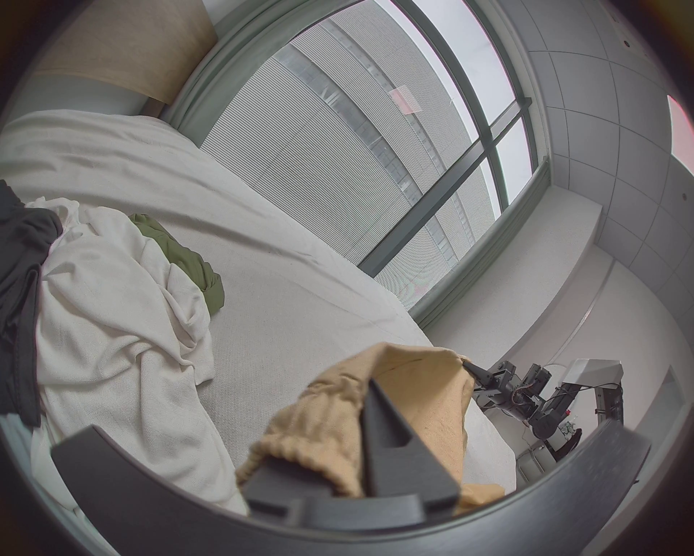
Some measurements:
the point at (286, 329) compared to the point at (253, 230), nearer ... The point at (286, 329).
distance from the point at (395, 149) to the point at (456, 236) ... 96.2cm.
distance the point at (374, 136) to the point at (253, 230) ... 102.7cm.
